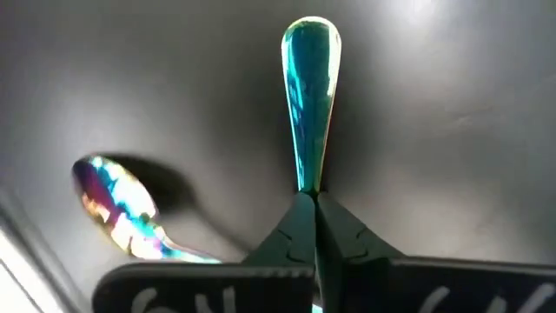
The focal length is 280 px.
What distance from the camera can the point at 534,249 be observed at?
0.341 feet

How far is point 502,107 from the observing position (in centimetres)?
8.9

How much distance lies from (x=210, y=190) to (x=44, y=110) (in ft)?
0.215

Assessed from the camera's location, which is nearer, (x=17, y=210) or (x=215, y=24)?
(x=215, y=24)

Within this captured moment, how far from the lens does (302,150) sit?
98 millimetres

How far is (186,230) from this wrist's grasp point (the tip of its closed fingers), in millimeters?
49

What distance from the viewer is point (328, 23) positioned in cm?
8.5

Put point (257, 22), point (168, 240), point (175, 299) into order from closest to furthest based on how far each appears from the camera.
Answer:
point (175, 299), point (257, 22), point (168, 240)

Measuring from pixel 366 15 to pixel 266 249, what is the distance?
2.85 inches

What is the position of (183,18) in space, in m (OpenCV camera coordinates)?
(-0.030, -0.044, 0.088)

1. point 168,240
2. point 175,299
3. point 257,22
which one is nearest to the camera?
point 175,299

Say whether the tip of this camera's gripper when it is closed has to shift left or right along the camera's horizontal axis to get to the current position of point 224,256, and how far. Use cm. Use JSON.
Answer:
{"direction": "left", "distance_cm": 3.3}

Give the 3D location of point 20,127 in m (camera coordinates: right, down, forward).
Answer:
(-0.095, -0.011, 0.103)

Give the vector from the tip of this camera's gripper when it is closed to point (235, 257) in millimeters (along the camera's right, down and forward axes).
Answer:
(-29, 21, 5)

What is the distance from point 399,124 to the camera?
93 mm

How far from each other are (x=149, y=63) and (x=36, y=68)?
41 millimetres

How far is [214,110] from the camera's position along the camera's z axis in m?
0.096

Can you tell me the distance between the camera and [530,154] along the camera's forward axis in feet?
0.306

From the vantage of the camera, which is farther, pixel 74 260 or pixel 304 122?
pixel 74 260

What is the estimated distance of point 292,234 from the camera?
7.2cm

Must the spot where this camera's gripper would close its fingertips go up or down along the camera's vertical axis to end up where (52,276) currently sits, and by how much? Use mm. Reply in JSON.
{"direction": "down", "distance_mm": 33}

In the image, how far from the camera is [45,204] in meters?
0.112

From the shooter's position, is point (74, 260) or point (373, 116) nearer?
point (373, 116)

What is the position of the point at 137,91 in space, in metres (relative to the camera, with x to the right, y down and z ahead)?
(-0.049, -0.023, 0.096)

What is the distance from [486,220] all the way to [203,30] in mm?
118

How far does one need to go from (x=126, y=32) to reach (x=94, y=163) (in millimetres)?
48

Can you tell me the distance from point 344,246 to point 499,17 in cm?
8.0
